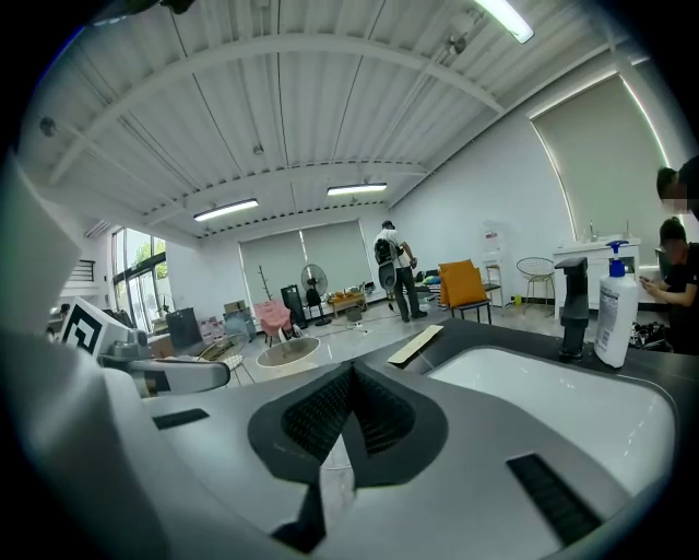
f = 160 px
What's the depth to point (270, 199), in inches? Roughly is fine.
128 in.
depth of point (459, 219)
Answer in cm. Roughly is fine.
283 cm.
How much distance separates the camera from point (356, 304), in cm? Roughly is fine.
434 cm.
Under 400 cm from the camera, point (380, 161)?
Yes.
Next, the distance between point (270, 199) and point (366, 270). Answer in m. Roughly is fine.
3.27 m.
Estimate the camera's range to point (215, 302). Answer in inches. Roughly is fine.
153 in.
